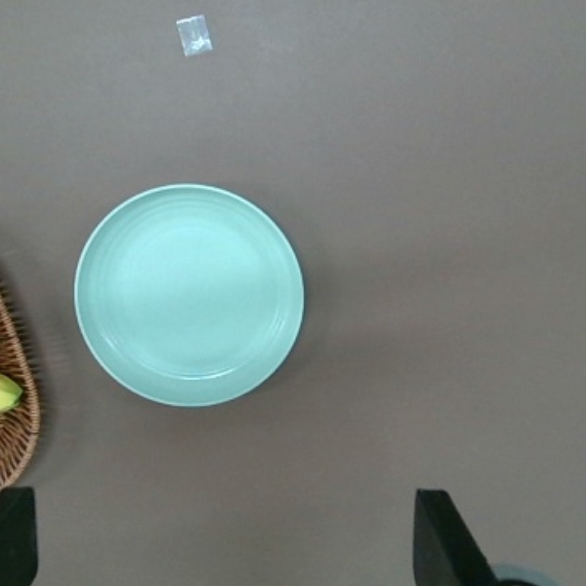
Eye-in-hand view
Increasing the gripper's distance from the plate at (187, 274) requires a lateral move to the right.
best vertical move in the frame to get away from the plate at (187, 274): down
